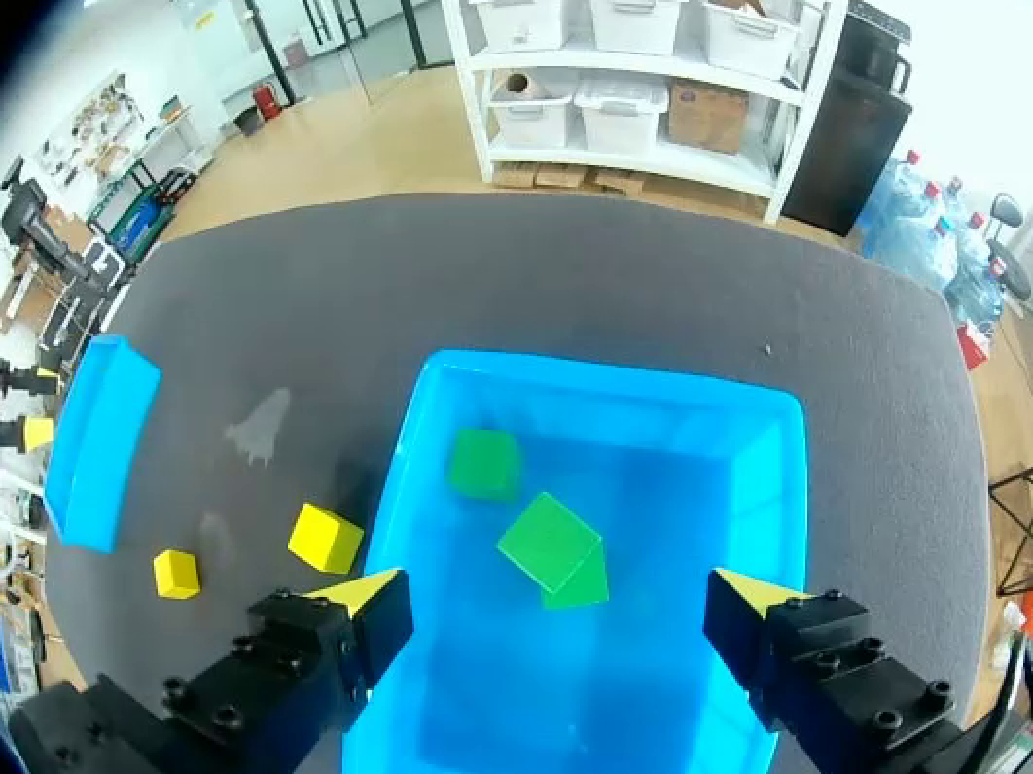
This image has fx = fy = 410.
Compared with the yellow cube near (x=323, y=541), which side edge of the frame is the green cube near (x=549, y=543) farther from, right or left?
Answer: left
If image x increased to the left instead, would the x of the yellow cube near (x=323, y=541) minus the x of the green cube near (x=549, y=543) be negative or positive?
Answer: positive
